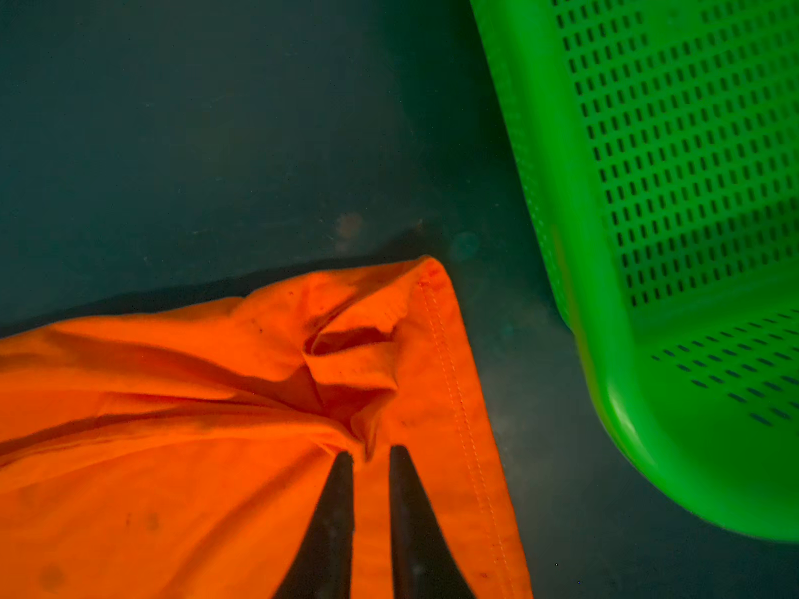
In the wrist camera image, which vertical direction is the orange t-shirt at (107, 456) from the green basket at (673, 107)? Reply with down or up.
down
Seen from the wrist camera, is moving the orange t-shirt at (107, 456) toward the green basket at (673, 107) a move to the right or to the left?
right
